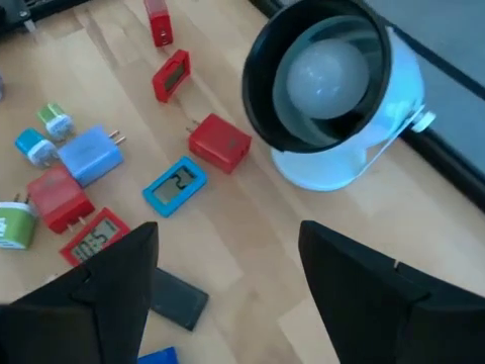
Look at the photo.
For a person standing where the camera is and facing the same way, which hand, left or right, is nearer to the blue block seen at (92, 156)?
left
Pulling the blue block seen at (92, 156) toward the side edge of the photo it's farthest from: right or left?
right
